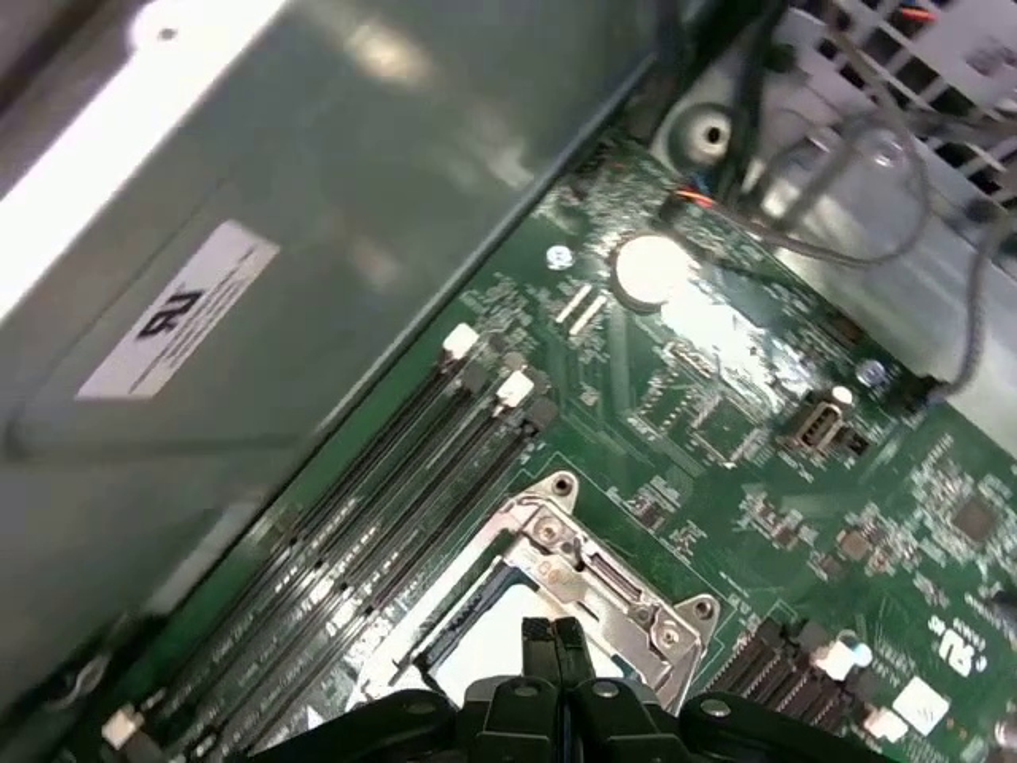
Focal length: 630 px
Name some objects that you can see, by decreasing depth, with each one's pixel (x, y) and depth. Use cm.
- gray cable: [976, 285]; 20.3 cm
- green motherboard: [726, 431]; 19.0 cm
- black connector: [912, 395]; 18.8 cm
- black memory slot: [415, 407]; 18.7 cm
- black memory slot: [760, 654]; 18.1 cm
- black memory slot: [773, 687]; 18.0 cm
- black memory slot: [814, 689]; 17.7 cm
- black memory slot: [833, 716]; 17.6 cm
- gray metal panel: [385, 145]; 10.0 cm

